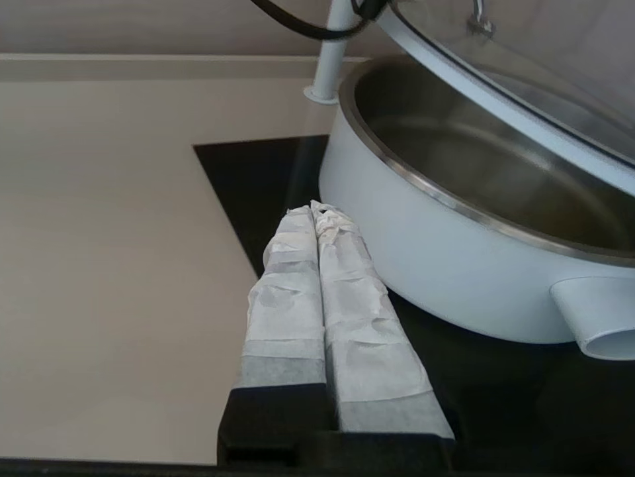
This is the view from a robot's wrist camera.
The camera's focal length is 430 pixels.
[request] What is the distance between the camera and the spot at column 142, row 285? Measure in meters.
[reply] 0.306 meters
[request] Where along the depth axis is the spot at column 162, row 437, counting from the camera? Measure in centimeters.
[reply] 23.2 centimeters
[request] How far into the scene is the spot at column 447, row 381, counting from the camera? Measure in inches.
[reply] 12.2 inches
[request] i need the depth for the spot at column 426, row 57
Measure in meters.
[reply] 0.279 meters
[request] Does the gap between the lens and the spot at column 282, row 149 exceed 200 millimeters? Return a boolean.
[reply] true
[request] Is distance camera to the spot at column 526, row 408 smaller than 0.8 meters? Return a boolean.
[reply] true
